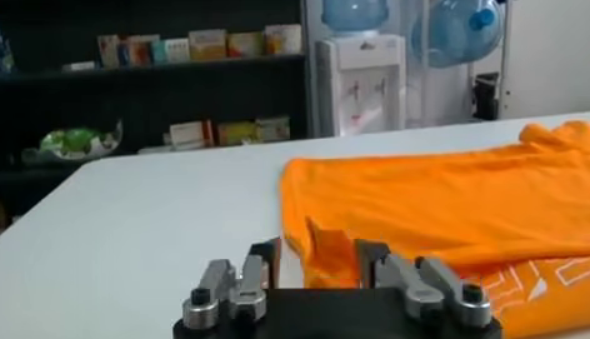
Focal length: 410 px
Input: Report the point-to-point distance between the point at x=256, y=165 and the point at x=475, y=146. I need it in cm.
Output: 29.5 centimeters
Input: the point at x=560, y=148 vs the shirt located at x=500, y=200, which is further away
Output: the point at x=560, y=148
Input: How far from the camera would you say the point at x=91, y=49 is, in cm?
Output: 172.5 centimeters
